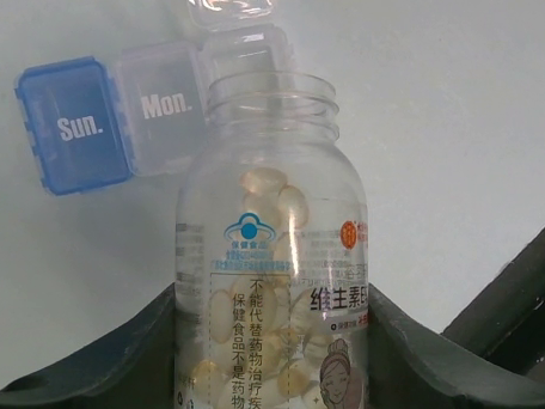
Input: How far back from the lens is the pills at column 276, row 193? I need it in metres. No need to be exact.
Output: The camera is 0.11 metres from the pills at column 276, row 193.
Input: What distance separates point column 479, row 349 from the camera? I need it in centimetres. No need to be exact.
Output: Around 20 centimetres.
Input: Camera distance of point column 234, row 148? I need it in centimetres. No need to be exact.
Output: Maybe 11 centimetres.
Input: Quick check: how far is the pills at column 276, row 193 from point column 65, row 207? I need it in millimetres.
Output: Around 96 millimetres.
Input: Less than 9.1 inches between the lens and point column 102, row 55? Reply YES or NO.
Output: YES.
